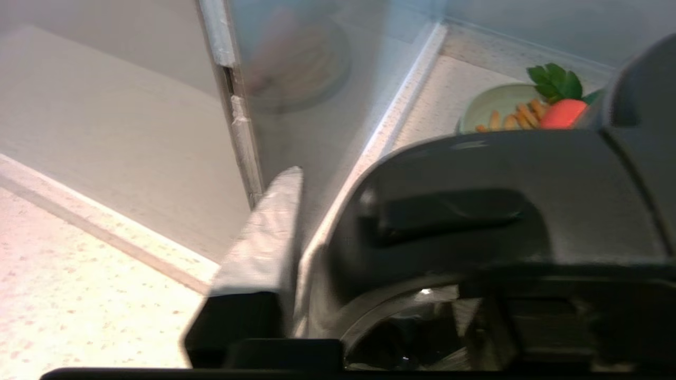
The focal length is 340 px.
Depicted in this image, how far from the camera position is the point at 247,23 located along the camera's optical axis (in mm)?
87

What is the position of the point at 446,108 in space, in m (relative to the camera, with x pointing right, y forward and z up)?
(0.130, 0.418, 0.105)

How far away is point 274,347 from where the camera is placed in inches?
2.64

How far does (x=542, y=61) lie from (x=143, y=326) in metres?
0.519

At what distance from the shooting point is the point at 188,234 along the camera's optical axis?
216 mm

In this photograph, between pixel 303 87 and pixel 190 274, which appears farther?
pixel 190 274

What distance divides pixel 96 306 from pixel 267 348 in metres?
0.259

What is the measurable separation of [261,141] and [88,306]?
0.237 metres

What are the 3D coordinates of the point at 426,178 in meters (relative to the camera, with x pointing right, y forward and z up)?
(0.021, 0.082, 0.004)

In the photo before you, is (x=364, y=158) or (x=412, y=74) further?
(x=412, y=74)

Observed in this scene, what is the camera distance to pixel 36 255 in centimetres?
27.3

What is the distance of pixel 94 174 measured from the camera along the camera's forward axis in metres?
0.215

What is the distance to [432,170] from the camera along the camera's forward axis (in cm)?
8.2

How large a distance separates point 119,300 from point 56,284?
0.171 ft

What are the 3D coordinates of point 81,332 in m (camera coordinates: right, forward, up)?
(-0.187, 0.245, -0.101)

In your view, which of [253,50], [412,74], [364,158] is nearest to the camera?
[253,50]

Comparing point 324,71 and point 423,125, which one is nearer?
point 324,71

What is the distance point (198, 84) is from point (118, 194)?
15.9 cm

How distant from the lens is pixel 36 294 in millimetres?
257

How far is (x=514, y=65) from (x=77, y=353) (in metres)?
0.543

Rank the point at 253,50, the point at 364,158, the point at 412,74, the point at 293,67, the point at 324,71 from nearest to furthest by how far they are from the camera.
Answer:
1. the point at 253,50
2. the point at 293,67
3. the point at 324,71
4. the point at 364,158
5. the point at 412,74

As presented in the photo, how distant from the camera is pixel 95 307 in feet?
0.837

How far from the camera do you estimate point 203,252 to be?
0.232 metres
